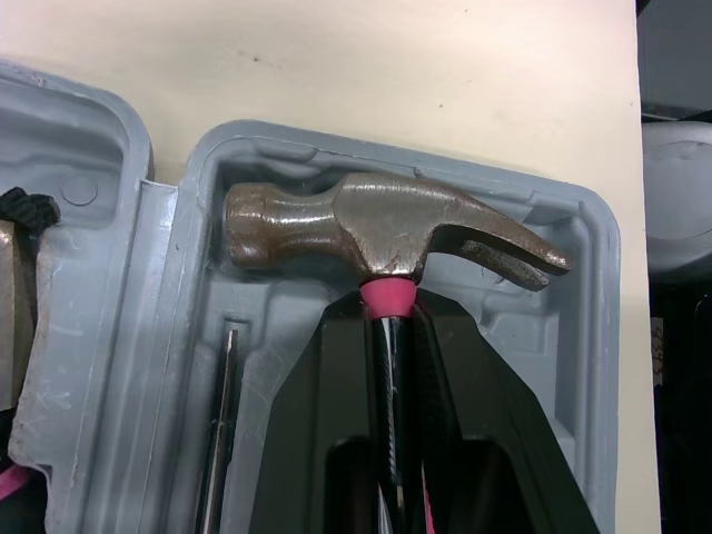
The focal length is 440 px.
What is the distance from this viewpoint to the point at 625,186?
14.3 centimetres

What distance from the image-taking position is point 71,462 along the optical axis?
9.8cm

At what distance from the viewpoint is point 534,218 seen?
0.13 meters

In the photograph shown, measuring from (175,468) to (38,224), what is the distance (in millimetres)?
65

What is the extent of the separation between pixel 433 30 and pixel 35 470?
0.528 feet

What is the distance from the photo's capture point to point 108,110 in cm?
11.2

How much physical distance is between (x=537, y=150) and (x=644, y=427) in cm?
9.0

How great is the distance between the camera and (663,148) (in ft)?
0.82

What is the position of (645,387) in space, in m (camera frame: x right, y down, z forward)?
(0.089, 0.036, 0.133)

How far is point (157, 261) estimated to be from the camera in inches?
4.26

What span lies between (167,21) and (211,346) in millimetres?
97

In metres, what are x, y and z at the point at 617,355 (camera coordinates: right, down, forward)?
(0.074, 0.024, 0.124)

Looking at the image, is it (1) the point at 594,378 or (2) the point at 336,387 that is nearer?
(2) the point at 336,387

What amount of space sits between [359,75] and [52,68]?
0.284 feet

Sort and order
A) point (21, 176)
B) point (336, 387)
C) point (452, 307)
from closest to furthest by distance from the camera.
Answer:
point (336, 387)
point (452, 307)
point (21, 176)

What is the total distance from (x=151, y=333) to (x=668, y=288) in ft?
0.95

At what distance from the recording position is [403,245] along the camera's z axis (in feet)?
0.31

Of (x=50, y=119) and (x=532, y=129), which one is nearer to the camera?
(x=50, y=119)

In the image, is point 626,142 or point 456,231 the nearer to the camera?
point 456,231

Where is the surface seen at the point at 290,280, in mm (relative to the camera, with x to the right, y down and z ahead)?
(-16, 3, 112)

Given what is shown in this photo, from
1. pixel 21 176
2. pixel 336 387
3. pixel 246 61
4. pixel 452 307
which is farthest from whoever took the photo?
pixel 246 61

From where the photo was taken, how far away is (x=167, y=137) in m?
0.12

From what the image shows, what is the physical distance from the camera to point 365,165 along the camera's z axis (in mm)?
115
